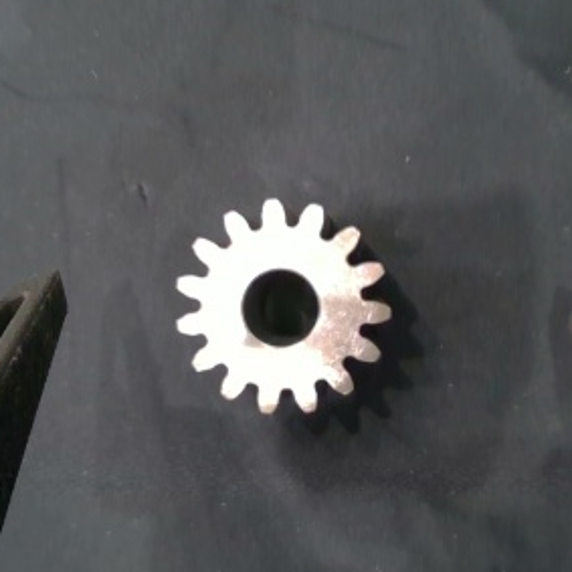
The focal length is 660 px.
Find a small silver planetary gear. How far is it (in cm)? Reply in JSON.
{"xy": [279, 318], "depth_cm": 15.2}
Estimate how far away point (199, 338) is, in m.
0.16
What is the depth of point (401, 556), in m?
0.15
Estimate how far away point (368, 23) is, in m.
0.14
